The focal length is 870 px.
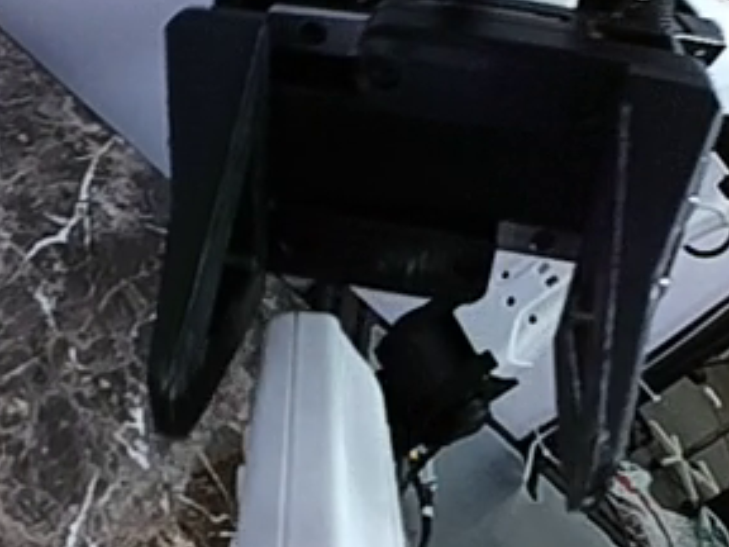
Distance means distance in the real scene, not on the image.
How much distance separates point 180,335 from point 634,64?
9.9cm

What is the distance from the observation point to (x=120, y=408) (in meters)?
0.497

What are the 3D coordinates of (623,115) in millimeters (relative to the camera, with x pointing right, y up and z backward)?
(47, 29, -151)

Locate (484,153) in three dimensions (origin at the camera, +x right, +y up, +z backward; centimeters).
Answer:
(2.6, 2.6, -18.6)

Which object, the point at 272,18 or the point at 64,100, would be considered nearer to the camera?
the point at 272,18

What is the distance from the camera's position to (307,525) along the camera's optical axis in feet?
0.325

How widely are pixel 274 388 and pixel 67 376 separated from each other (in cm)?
38.7

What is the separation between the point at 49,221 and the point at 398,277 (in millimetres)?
419

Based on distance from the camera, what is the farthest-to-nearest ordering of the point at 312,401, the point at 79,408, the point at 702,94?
the point at 79,408
the point at 702,94
the point at 312,401

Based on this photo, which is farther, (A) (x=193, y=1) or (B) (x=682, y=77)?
(A) (x=193, y=1)

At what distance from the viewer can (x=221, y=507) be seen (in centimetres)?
51.2

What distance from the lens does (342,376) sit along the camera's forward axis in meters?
0.135

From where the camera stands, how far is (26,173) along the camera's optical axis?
0.567m

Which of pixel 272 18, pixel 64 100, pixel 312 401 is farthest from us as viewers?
pixel 64 100

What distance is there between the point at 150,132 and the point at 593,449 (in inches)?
27.33

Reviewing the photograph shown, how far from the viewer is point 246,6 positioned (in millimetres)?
183

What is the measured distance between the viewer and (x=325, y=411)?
0.401 feet

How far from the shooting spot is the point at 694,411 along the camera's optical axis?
166.98 inches

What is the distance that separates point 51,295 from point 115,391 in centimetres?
7.2

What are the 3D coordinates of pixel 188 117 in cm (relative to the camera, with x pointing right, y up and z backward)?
(-3.1, 2.7, -14.9)

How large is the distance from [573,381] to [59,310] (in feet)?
1.368

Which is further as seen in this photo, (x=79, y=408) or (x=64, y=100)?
(x=64, y=100)

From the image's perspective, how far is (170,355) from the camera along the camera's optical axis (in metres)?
0.127
